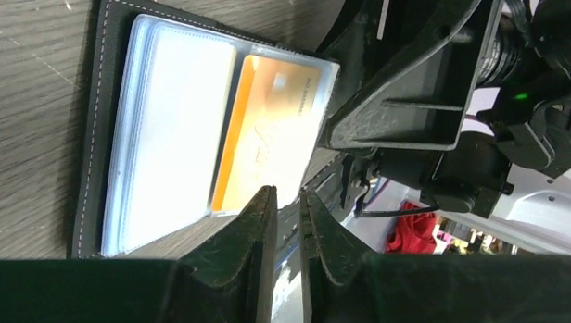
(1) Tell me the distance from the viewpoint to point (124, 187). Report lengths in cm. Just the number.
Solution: 16.0
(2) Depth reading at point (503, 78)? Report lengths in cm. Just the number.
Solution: 27.3
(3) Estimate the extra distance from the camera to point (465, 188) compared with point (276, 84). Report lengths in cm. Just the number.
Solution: 19.7
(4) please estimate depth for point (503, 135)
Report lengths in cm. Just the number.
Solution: 30.8
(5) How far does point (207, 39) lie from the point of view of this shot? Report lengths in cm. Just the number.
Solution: 17.2
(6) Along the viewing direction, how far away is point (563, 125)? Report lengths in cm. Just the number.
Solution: 29.1
